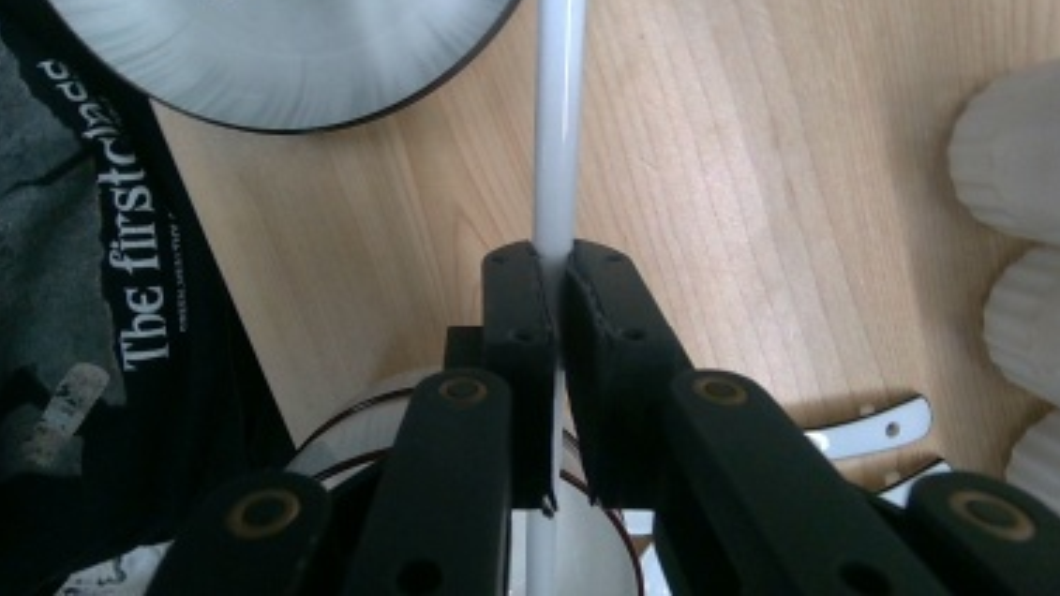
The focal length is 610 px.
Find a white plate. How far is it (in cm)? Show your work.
Pixel: (288, 26)
Edges: (71, 26), (499, 26)
Size in pixels = 499 − 71 = 428 px
True size ≈ 14.1 cm
Depth = focal length × true size ÷ size in pixels = 610 × 14.1 ÷ 428 = 20.1 cm
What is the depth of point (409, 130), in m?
0.232
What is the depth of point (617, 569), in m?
0.167
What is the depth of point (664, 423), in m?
0.072
